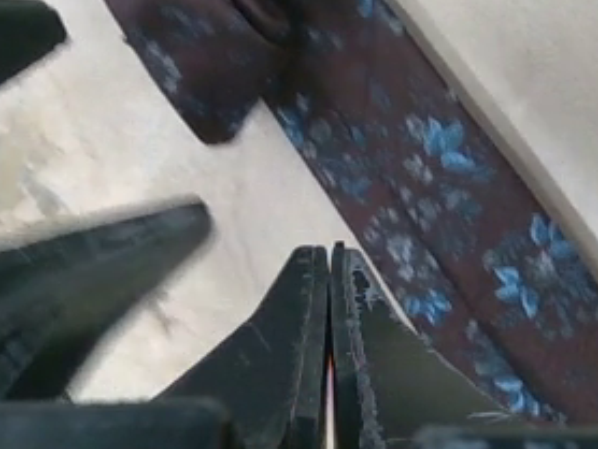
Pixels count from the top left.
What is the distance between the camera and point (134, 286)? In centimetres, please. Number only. 15.7
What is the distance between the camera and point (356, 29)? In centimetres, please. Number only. 21.2
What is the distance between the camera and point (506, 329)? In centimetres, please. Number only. 21.0
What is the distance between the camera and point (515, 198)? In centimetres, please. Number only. 20.1
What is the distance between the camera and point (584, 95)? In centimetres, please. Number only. 19.6
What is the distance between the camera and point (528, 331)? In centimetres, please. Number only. 20.7
